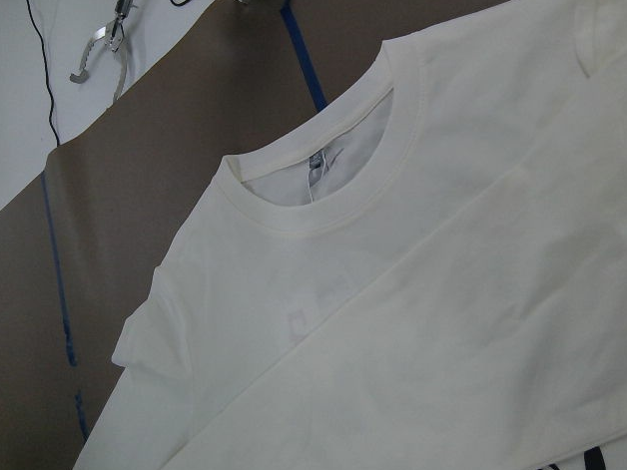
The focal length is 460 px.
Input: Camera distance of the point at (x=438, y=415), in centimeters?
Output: approx. 29.5 cm
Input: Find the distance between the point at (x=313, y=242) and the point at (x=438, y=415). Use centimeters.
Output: approx. 15.0 cm
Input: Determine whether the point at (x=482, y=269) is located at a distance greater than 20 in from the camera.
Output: no
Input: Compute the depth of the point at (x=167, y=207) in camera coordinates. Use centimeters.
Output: approx. 45.8 cm
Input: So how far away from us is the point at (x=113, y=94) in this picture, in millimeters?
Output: approx. 703 mm
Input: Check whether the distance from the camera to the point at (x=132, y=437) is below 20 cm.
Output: no
